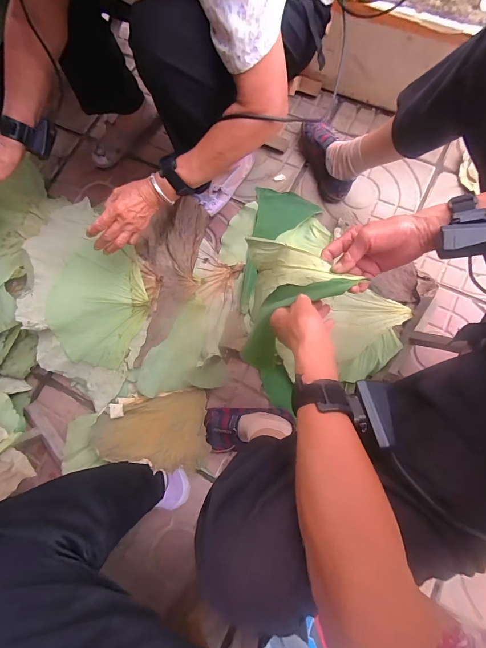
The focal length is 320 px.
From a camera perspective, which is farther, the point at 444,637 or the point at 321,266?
the point at 321,266

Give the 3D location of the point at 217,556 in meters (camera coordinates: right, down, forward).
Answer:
(-0.020, 0.183, 0.251)

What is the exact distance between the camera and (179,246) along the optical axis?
0.756 m

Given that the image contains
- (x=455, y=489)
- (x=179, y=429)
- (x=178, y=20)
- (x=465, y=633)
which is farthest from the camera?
(x=179, y=429)

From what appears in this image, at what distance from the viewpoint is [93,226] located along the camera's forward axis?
536mm

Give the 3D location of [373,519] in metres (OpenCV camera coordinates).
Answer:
(0.092, 0.138, 0.223)

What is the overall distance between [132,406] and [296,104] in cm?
89.2

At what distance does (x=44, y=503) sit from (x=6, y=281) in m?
0.517

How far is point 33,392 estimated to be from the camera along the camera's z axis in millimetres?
745

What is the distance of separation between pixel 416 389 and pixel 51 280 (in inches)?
28.58

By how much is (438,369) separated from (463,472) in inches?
5.64

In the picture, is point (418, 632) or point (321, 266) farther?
point (321, 266)

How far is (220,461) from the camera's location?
2.346 feet

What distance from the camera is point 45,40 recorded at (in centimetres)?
55.4

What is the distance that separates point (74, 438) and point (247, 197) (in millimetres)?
702

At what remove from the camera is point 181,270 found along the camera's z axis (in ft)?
2.393

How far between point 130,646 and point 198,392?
44.7 cm

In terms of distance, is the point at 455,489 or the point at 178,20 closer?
the point at 455,489

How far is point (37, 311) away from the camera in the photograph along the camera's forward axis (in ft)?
2.161

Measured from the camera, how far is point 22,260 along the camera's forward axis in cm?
68.8

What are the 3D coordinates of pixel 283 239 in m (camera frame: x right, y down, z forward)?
(0.097, -0.201, 0.757)

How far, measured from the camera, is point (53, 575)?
11.67 inches

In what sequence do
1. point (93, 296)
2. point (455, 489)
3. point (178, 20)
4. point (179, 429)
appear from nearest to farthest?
1. point (455, 489)
2. point (178, 20)
3. point (179, 429)
4. point (93, 296)
